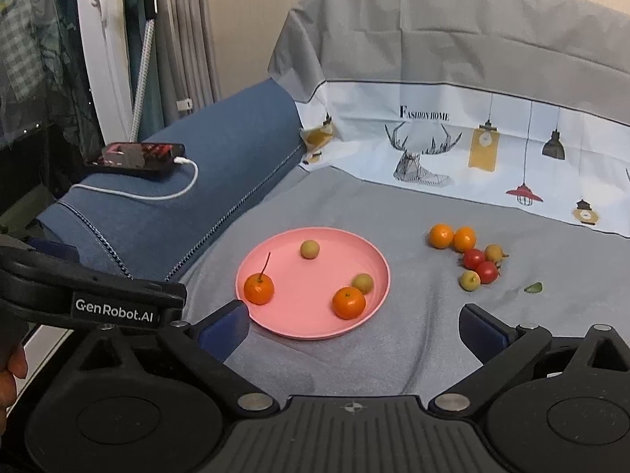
Q: If the camera image were flipped horizontally, on which side of the phone at (137, 159) would the tan round fruit at (309, 248) appear, left or right?
A) right B) left
A: B) left
Q: If you widened the canvas to add room next to the blue armrest at (244, 141) on the side away from the phone at (137, 159), which edge would you extend, left or right?
A) left B) right
A: B) right
Q: If y grows downward from the top of the photo, does the phone at (137, 159) have a bigger y than the tan round fruit at (309, 248)?
A) no B) yes
A: A) no
